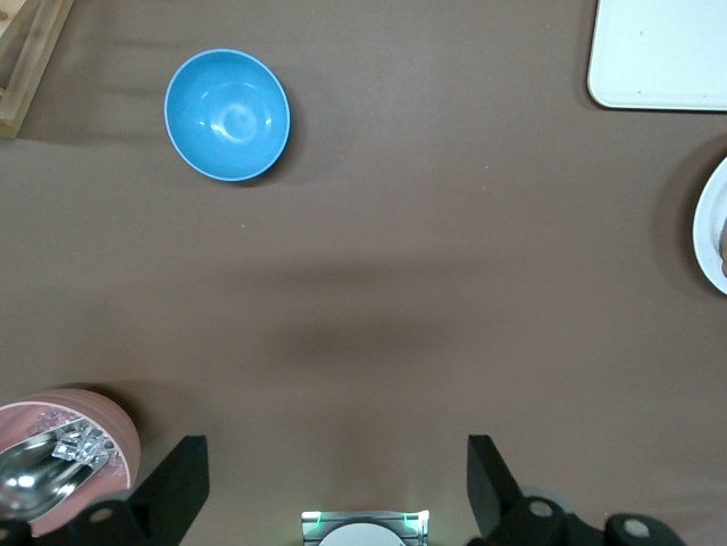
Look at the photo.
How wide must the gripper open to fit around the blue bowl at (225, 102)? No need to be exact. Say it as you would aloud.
Thirteen centimetres
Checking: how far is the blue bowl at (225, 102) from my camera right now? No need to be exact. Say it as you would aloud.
Fifty centimetres
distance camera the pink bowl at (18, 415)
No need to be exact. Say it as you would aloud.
Fifty-six centimetres
